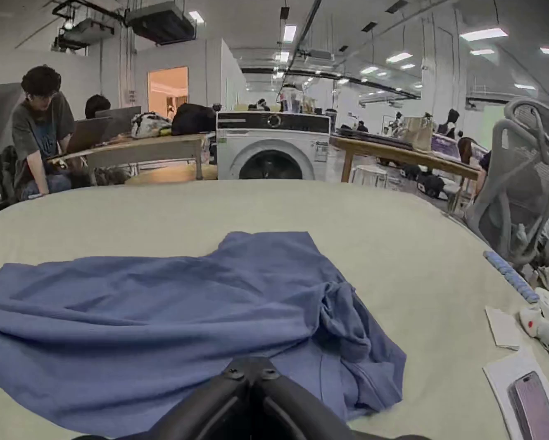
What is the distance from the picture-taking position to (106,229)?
45.4cm

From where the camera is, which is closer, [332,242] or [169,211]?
[332,242]

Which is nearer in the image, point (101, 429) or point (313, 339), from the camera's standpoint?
point (101, 429)

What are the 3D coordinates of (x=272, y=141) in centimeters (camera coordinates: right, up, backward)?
(-0.7, 40.6, -117.9)

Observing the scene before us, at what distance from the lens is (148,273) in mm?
290

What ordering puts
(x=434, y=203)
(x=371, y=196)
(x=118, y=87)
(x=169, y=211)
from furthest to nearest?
(x=118, y=87), (x=434, y=203), (x=371, y=196), (x=169, y=211)

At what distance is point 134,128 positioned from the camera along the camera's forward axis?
1108 mm

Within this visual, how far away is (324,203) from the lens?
693 millimetres

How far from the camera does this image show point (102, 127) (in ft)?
3.516

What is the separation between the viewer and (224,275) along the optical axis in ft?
0.977

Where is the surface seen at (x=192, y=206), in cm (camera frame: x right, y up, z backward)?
(-22.1, 4.0, -61.0)

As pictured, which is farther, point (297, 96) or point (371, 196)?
point (297, 96)

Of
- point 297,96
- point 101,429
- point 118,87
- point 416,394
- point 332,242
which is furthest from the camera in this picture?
point 118,87

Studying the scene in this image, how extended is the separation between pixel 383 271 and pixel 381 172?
210.9cm

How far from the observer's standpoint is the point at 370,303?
296 millimetres

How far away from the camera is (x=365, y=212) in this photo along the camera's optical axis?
25.80 inches

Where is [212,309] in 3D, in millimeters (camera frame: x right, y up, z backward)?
(-70, -101, -249)

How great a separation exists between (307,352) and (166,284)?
20.1cm

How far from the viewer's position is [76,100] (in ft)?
11.929

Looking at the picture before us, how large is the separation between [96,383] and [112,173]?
68.78 inches

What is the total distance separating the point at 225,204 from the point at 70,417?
581mm

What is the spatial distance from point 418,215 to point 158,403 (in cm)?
83.2

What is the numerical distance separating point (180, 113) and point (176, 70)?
5.512 m
